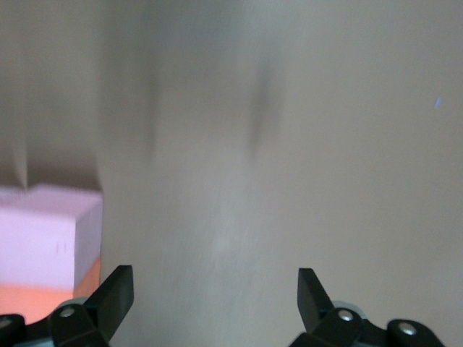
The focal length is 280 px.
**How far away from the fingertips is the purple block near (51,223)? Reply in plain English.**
Straight-line range from the fingertips to the purple block near (51,223): 14.2 cm.

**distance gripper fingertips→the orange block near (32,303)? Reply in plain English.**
Right now, the orange block near (32,303) is 17.3 cm from the gripper tips.

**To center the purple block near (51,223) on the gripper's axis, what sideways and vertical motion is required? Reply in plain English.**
To line the gripper up with the purple block near (51,223) in its own frame, it should move 13.0 cm to the left and 2.2 cm up.

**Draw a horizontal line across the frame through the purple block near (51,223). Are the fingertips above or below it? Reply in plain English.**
In the frame, the fingertips are below the purple block near (51,223).

